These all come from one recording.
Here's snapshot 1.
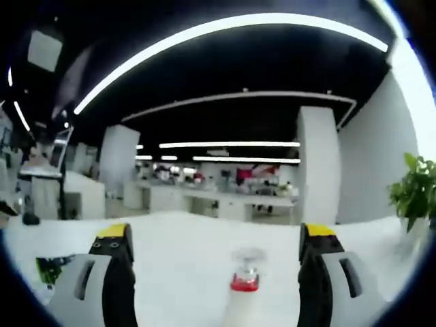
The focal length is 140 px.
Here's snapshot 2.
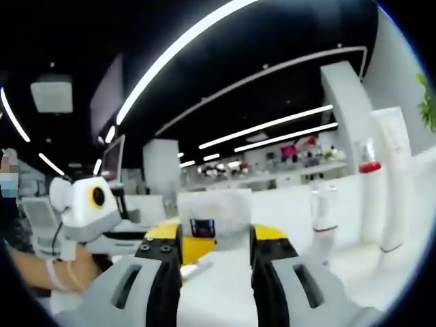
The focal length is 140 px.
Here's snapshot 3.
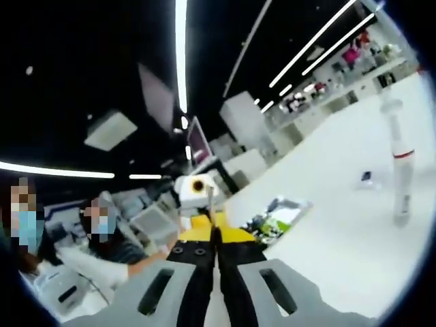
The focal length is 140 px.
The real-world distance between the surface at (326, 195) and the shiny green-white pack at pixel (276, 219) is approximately 0.11 metres.
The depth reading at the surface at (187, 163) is 4.71 metres.
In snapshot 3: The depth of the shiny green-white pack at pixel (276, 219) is 0.26 metres.
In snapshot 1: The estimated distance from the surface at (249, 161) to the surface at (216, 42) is 3.87 metres.
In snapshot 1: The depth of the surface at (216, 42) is 1.50 metres.
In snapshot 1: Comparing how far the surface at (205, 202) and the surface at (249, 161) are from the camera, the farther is the surface at (249, 161).
